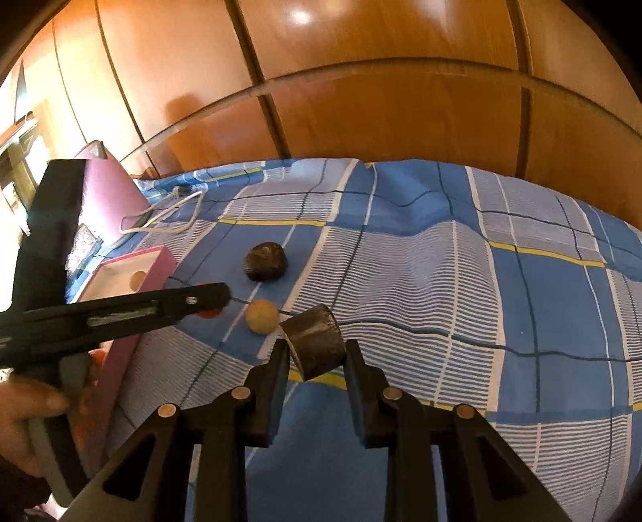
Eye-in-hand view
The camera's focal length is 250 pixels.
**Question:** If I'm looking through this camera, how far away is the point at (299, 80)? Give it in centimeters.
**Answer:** Maybe 27.3 cm.

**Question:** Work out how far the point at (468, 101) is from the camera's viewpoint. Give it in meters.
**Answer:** The point at (468, 101) sits about 0.213 m away.

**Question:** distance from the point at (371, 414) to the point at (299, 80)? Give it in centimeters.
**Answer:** About 39.5 cm apart.

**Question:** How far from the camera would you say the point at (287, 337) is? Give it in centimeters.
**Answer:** Looks like 11.2 cm.

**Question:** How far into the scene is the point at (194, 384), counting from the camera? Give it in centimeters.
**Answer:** Looks like 16.7 cm.

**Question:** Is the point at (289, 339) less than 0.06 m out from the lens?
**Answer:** Nope

